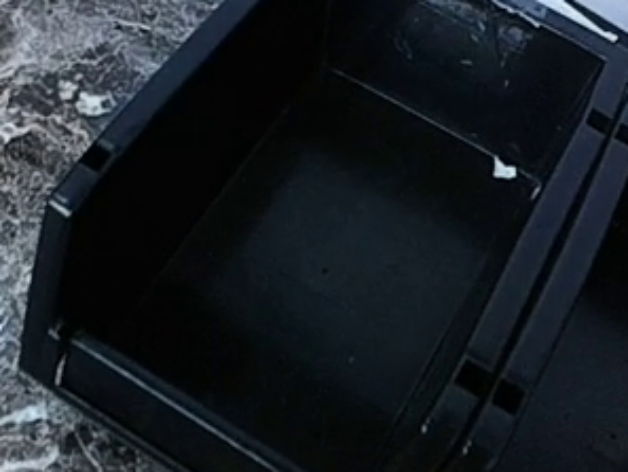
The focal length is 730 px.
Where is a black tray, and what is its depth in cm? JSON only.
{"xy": [301, 240], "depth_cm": 26.5}
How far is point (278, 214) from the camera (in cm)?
26.8
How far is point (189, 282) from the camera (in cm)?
25.4
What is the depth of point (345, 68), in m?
0.29
